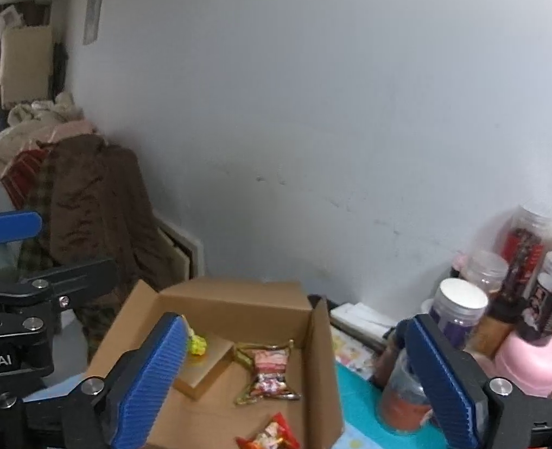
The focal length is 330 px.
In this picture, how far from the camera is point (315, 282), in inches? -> 28.1 in
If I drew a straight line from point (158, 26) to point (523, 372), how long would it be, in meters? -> 1.319 m
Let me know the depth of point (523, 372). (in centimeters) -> 29.6 cm
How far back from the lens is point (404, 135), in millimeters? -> 497 mm
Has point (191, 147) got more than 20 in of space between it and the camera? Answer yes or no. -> Yes
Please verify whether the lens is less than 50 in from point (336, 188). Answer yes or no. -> Yes
